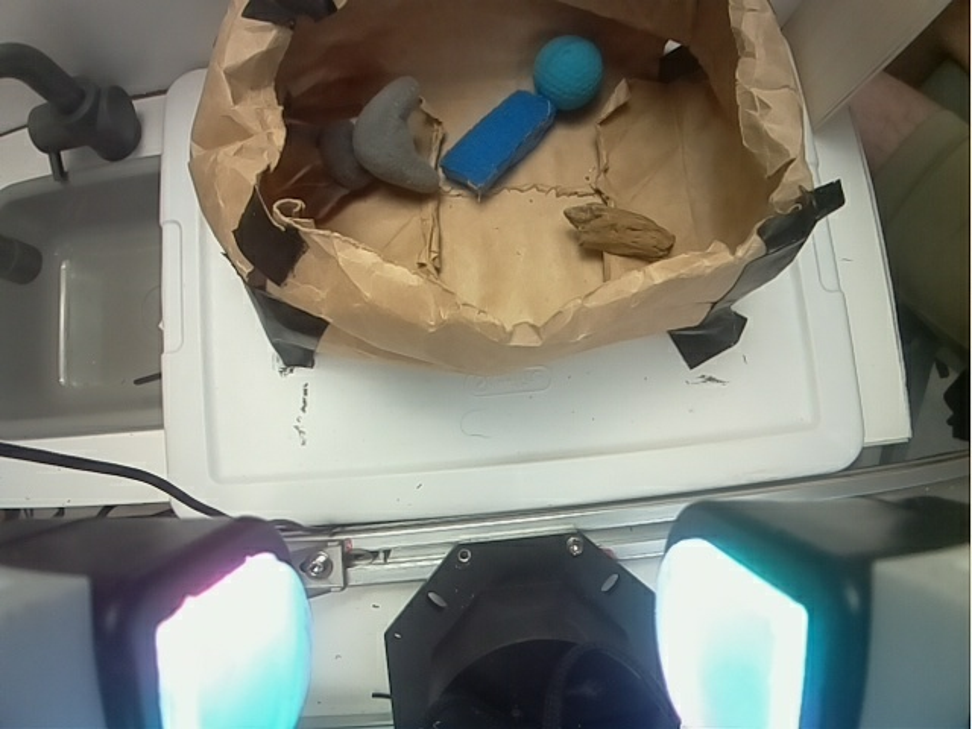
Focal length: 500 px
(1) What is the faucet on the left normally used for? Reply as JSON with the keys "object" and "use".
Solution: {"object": "faucet", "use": "running water into the sink"}
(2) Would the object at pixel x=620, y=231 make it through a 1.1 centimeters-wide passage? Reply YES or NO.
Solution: NO
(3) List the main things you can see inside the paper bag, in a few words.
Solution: Blue block, light blue ball, curved grey object, brown wood piece
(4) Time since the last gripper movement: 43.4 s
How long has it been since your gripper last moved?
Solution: 43.4 s
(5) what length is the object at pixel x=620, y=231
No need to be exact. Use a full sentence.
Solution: The actual length of the object at pixel x=620, y=231 is close to 6 centimeters.
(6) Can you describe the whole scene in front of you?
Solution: I'm looking down at an open brown paper bag, patched with black tape, on a white plastic lid. Inside it are a few small items, including a blue block, a light blue ball, a curved grey object and a piece of brown wood. A grey sink with a dark faucet is on the left, and two brightly lit gripper fingers are at the bottom.
